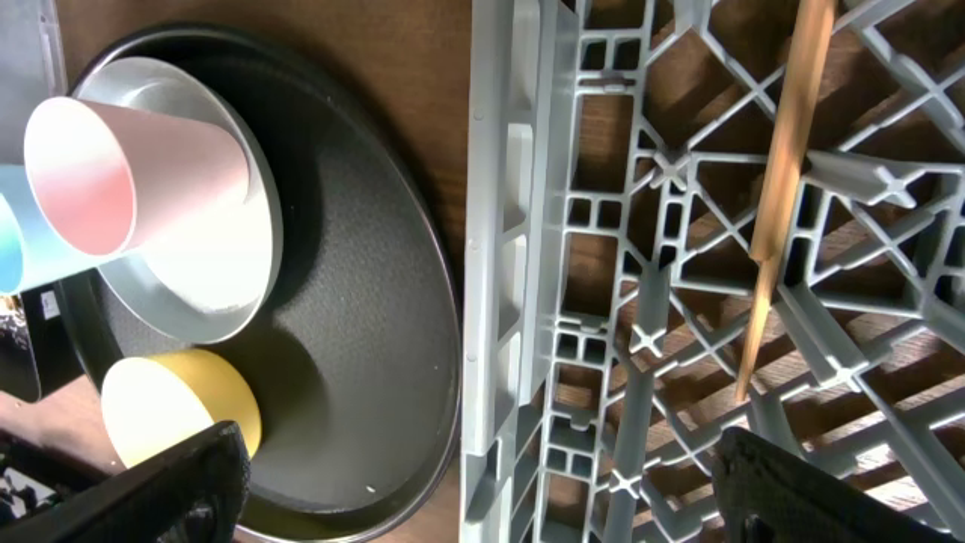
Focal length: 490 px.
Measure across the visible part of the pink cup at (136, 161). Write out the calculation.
Physical size ≈ 7.2 cm
Edges: (121, 250), (145, 112)
Apparent size = √((145 − 121)² + (250 − 112)²) = 140 px
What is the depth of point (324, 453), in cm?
35.4
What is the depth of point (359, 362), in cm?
31.9
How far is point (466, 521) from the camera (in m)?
0.187
